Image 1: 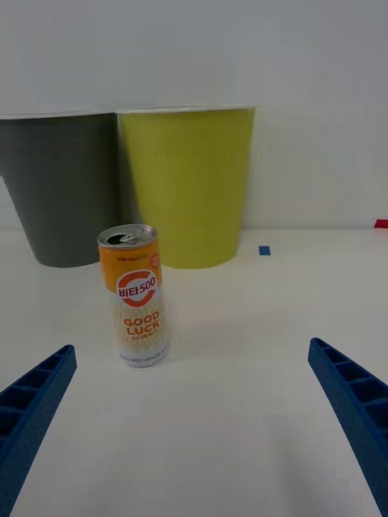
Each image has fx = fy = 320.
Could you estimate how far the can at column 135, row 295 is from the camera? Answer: ~27.3 centimeters
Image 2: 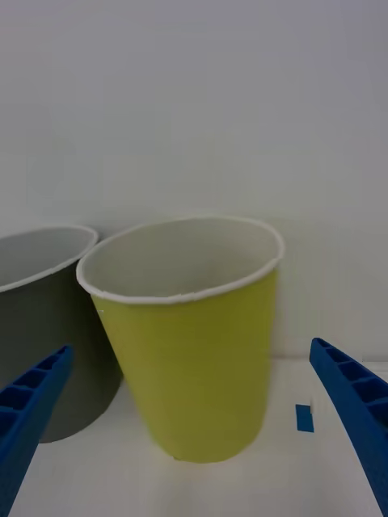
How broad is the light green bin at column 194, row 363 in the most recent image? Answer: ~16.4 centimeters
